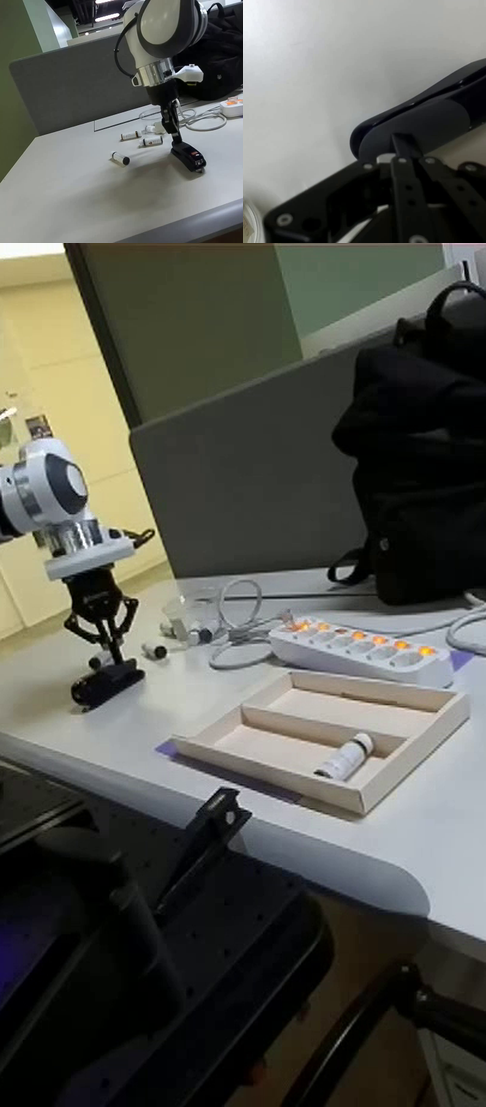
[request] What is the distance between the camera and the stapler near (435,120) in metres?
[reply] Around 0.165m
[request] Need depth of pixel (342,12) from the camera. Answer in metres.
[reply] Around 0.189m
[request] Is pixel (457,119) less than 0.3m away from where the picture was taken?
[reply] Yep
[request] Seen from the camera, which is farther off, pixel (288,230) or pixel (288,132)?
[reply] Pixel (288,132)
